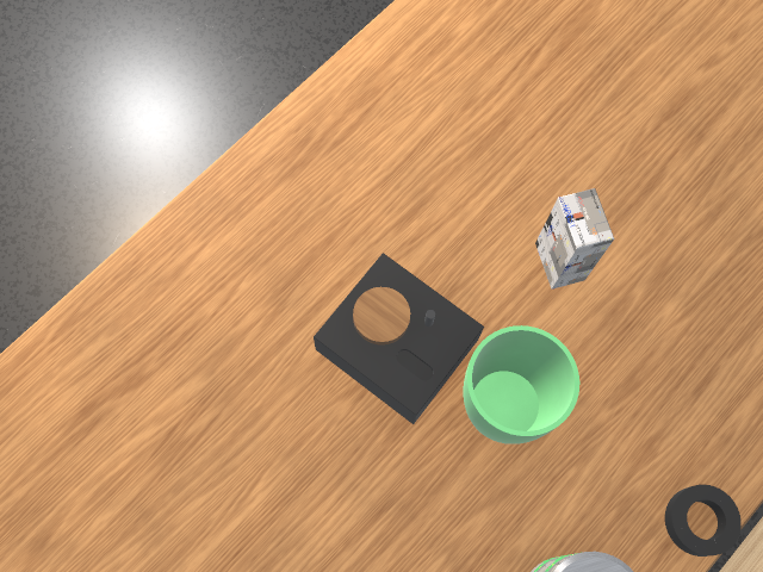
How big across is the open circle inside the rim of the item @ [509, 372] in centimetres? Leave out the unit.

7.9

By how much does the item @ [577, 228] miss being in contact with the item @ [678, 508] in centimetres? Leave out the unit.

19.9

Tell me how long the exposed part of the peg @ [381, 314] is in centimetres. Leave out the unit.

1.0

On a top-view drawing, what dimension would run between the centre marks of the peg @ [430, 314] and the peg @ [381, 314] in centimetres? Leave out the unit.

4.0

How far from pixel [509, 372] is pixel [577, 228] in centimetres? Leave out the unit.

14.5

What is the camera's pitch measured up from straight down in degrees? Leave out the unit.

18

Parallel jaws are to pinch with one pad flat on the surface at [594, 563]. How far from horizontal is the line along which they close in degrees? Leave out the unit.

87

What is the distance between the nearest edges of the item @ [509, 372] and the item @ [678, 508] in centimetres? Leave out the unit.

12.1

